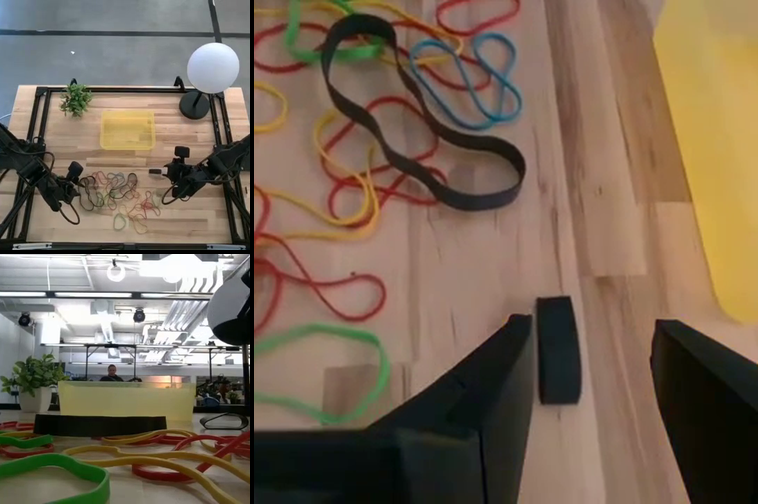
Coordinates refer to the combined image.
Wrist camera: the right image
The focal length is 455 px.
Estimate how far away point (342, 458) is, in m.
0.035
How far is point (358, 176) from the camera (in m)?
0.245
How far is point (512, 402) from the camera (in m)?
0.077
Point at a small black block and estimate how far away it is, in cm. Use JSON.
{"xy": [558, 349], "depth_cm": 22.2}
